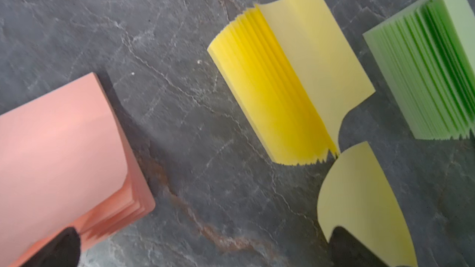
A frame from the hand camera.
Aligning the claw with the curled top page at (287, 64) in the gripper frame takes 1.6 inches to the right and 1.9 inches up.
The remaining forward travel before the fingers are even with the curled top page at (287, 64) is 2.1 inches.
